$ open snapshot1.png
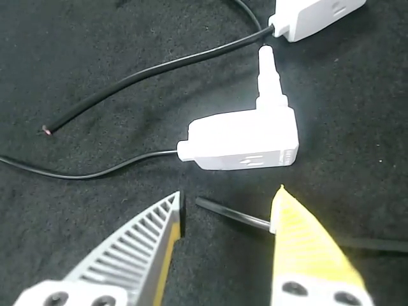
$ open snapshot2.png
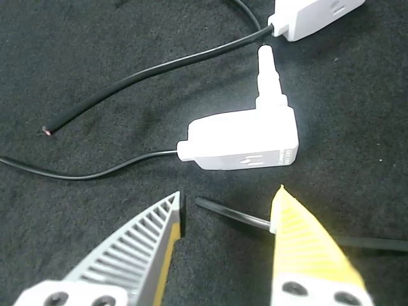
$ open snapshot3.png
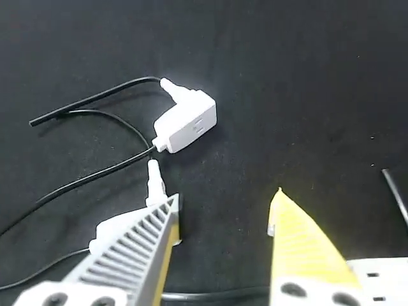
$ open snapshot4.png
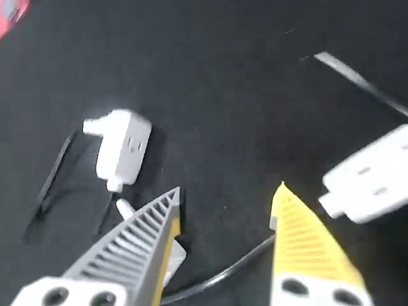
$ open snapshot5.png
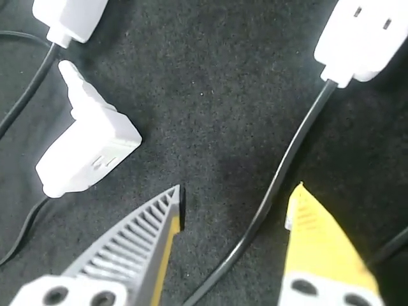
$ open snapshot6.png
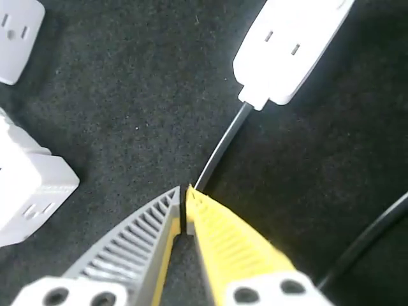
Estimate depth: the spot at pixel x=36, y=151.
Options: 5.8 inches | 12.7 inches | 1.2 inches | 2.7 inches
5.8 inches
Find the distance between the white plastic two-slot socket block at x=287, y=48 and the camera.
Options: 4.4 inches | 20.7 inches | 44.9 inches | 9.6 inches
4.4 inches
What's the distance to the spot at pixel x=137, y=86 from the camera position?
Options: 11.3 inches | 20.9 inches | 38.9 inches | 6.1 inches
6.1 inches
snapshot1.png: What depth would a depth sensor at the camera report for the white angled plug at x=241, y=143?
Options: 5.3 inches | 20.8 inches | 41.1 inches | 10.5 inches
5.3 inches
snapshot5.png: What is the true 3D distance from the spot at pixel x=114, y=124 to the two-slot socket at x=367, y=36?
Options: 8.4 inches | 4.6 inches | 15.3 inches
4.6 inches
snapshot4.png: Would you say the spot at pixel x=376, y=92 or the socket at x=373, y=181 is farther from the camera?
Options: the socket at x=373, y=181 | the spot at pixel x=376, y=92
the spot at pixel x=376, y=92
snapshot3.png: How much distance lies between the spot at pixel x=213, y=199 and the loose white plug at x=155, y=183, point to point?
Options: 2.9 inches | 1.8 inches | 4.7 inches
1.8 inches
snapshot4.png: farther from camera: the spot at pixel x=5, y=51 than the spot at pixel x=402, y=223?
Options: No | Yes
Yes
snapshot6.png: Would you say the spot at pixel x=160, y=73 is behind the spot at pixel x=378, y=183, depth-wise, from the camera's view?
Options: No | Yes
Yes
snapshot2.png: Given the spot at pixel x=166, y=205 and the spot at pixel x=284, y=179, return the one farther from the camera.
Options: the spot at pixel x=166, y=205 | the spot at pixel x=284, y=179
the spot at pixel x=284, y=179
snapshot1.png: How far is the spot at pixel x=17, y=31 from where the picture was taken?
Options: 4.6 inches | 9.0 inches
9.0 inches
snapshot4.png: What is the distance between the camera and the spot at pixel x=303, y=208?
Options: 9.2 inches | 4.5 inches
4.5 inches
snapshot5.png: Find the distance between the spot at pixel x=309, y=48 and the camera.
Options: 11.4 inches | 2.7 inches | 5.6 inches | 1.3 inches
5.6 inches
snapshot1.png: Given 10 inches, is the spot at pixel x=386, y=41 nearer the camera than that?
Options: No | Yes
Yes
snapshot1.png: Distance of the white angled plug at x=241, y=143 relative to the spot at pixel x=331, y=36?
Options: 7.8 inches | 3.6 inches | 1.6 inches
3.6 inches
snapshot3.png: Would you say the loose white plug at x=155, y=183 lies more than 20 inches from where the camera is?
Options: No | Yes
No
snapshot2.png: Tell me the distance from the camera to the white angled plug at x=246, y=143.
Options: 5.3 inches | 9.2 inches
5.3 inches
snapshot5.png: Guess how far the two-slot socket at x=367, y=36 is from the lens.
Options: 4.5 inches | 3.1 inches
4.5 inches
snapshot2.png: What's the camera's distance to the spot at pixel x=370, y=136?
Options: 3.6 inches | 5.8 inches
5.8 inches
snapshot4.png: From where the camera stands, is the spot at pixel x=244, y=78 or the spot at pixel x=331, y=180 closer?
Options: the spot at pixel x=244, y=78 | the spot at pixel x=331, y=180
the spot at pixel x=331, y=180
